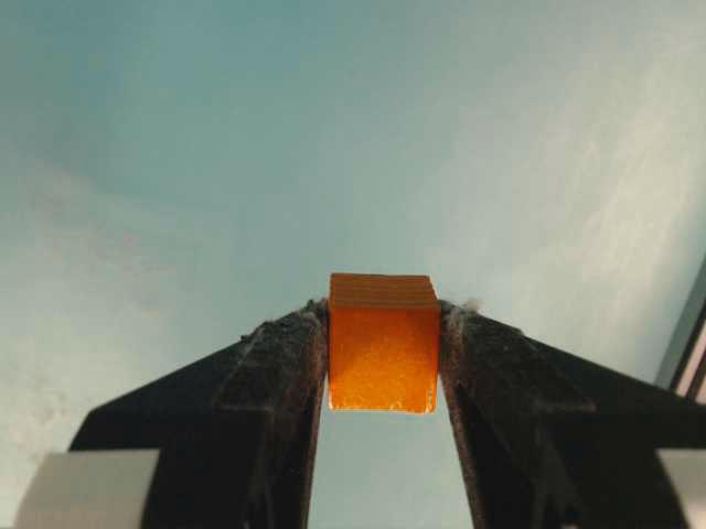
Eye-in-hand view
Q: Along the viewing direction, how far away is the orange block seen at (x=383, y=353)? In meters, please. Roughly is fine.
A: around 0.14 m
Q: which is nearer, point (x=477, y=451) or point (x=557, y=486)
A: point (x=557, y=486)
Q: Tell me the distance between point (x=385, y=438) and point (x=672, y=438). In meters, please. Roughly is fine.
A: around 0.34 m
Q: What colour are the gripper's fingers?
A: Mostly black or dark grey
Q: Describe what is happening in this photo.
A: A gripper with two dark fingers is holding a small orange block between its tips. Behind it is a smooth, pale blue-grey surface with lighter, uneven patches. Part of a dark and light edge shows at the right side of the photo.
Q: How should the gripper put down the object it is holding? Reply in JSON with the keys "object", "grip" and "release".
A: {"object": "orange block", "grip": "keep steady, even pressure on its two opposite sides", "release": "lower it until it rests flat on a surface, then open the fingers slowly"}
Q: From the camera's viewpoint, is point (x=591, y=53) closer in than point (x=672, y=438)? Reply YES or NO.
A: NO
